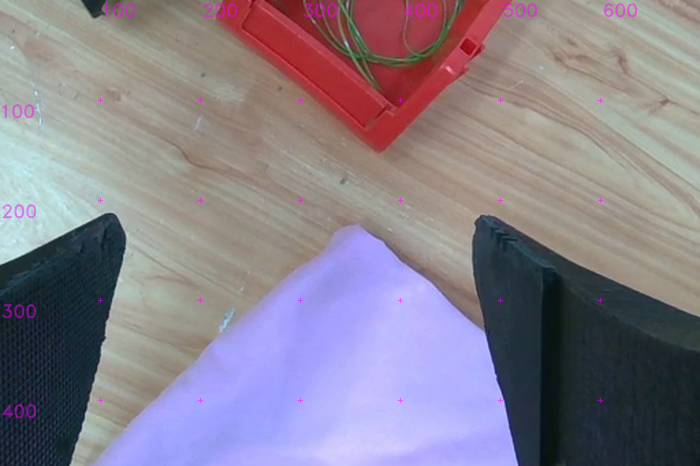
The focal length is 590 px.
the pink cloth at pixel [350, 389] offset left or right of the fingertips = right by 2.0 cm
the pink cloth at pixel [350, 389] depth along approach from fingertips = 2.1 cm
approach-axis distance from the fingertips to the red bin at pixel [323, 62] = 16.0 cm
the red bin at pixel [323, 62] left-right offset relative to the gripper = right by 0.6 cm
